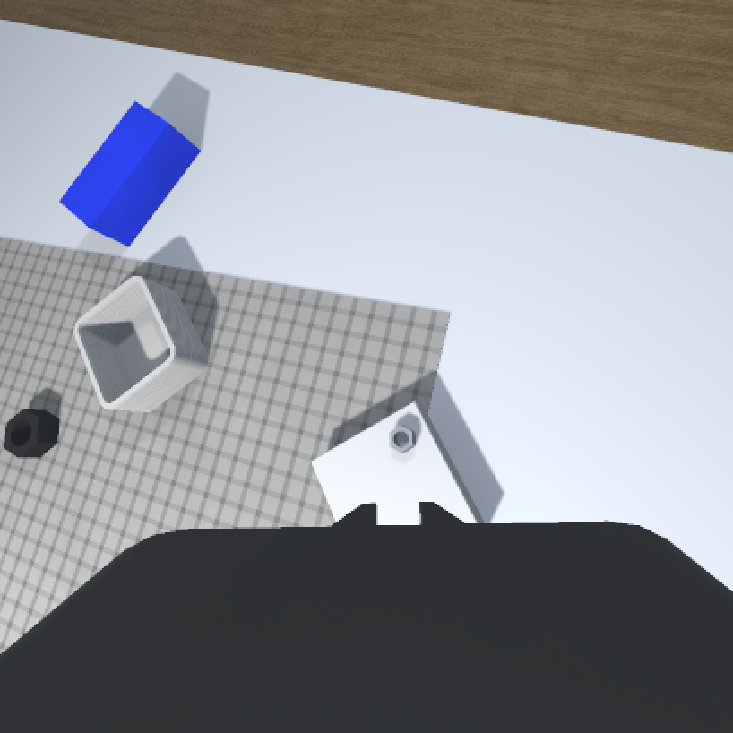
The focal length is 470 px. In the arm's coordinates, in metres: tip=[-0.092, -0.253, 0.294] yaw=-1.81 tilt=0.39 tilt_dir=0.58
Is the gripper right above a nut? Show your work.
Nut: pixel (395, 439)
Where the gripper would land: (482, 478)
Offset right in the image ≈ -0.054 m
Offset up in the image ≈ 0.027 m
Image right, in the arm's axes = (cos(yaw), sin(yaw)) = (cos(-1.81), sin(-1.81)) = (-0.237, -0.972)
Image up, in the arm's axes = (-sin(yaw), cos(yaw)) = (0.972, -0.237)
Move = offset right · image right + offset up · image up = -0.054 · (-0.237, -0.972) + 0.027 · (0.972, -0.237) = (0.039, 0.046) m
New position = tip + move = (-0.092, -0.253) + (0.039, 0.046) = (-0.053, -0.207) m
Length of the move = √(0.039² + 0.046²) = 0.060 m
Lined up (within 0.02 m)? 0.060 ≥ 0.02, so no
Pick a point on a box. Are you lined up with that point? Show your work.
Box: pixel (395, 472)
Where the gripper would land: (482, 478)
Offset right in the image ≈ -0.056 m
Offset up in the image ≈ 0.005 m
Image right, in the arm's axes = (cos(yaw), sin(yaw)) = (cos(-1.81), sin(-1.81)) = (-0.237, -0.972)
Image up, in the arm's axes = (-sin(yaw), cos(yaw)) = (0.972, -0.237)
Move = offset right · image right + offset up · image up = -0.056 · (-0.237, -0.972) + 0.005 · (0.972, -0.237) = (0.018, 0.053) m
New position = tip + move = (-0.092, -0.253) + (0.018, 0.053) = (-0.074, -0.200) m
Length of the move = √(0.018² + 0.053²) = 0.056 m
Lined up (within 0.02 m)? 0.056 ≥ 0.02, so no
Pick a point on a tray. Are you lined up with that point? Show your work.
Tray: pixel (138, 346)
Where the gripper would land: (482, 478)
Offset right in the image ≈ -0.307 m
Offset up in the image ≈ 0.116 m
Image right, in the arm's axes = (cos(yaw), sin(yaw)) = (cos(-1.81), sin(-1.81)) = (-0.237, -0.972)
Image up, in the arm's axes = (-sin(yaw), cos(yaw)) = (0.972, -0.237)
Move = offset right · image right + offset up · image up = -0.307 · (-0.237, -0.972) + 0.116 · (0.972, -0.237) = (0.186, 0.271) m
New position = tip + move = (-0.092, -0.253) + (0.186, 0.271) = (0.094, 0.018) m
Length of the move = √(0.186² + 0.271²) = 0.329 m
Lined up (within 0.02 m)? 0.329 ≥ 0.02, so no
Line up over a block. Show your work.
Block: pixel (129, 174)
Where the gripper would land: (482, 478)
Offset right in the image ≈ -0.300 m
Offset up in the image ≈ 0.269 m
Image right, in the arm's axes = (cos(yaw), sin(yaw)) = (cos(-1.81), sin(-1.81)) = (-0.237, -0.972)
Image up, in the arm's axes = (-sin(yaw), cos(yaw)) = (0.972, -0.237)
Move = offset right · image right + offset up · image up = -0.300 · (-0.237, -0.972) + 0.269 · (0.972, -0.237) = (0.333, 0.228) m
New position = tip + move = (-0.092, -0.253) + (0.333, 0.228) = (0.241, -0.025) m
Length of the move = √(0.333² + 0.228²) = 0.404 m
Already lined up (within 0.02 m)? 0.404 ≥ 0.02, so no
